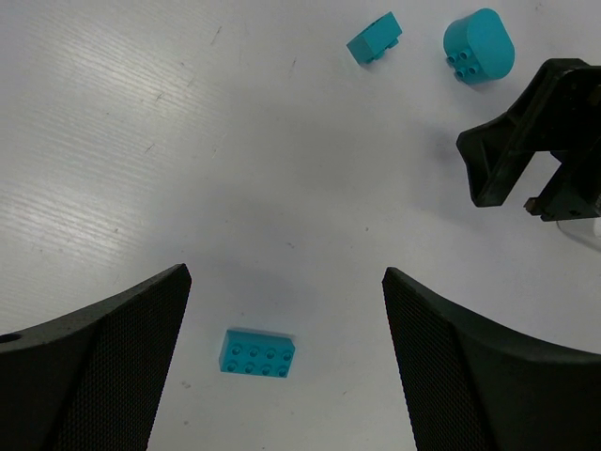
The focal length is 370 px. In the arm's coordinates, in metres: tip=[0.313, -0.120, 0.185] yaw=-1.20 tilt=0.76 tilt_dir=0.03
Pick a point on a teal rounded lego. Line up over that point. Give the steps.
Teal rounded lego: pixel (479, 46)
Going straight down, the gripper lands at: (231, 215)
Gap right in the picture: about 0.211 m
Gap up in the picture: about 0.144 m
Picture right, in the arm's axes = (cos(yaw), sin(yaw)) = (cos(-1.20), sin(-1.20)) = (0.362, -0.932)
Picture up, in the arm's axes = (-sin(yaw), cos(yaw)) = (0.932, 0.362)
Move = gap right * picture right + gap up * picture up = 0.211 * (0.362, -0.932) + 0.144 * (0.932, 0.362) = (0.211, -0.145) m
Goal = tip + move = (0.313, -0.120) + (0.211, -0.145) = (0.524, -0.265) m
Distance to move = sqrt(0.211^2 + (-0.145)^2) = 0.256 m
Lined up before moving (within 0.02 m)? 0.256 >= 0.02, so no
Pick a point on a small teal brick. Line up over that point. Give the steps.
Small teal brick: pixel (257, 354)
Going straight down, the gripper lands at: (231, 215)
Gap right in the picture: about 0.018 m
Gap up in the picture: about -0.122 m
Picture right, in the arm's axes = (cos(yaw), sin(yaw)) = (cos(-1.20), sin(-1.20)) = (0.362, -0.932)
Picture up, in the arm's axes = (-sin(yaw), cos(yaw)) = (0.932, 0.362)
Move = gap right * picture right + gap up * picture up = 0.018 * (0.362, -0.932) + (-0.122) * (0.932, 0.362) = (-0.107, -0.061) m
Goal = tip + move = (0.313, -0.120) + (-0.107, -0.061) = (0.206, -0.181) m
Distance to move = sqrt((-0.107)^2 + (-0.061)^2) = 0.123 m
Lined up before moving (within 0.02 m)? 0.123 >= 0.02, so no
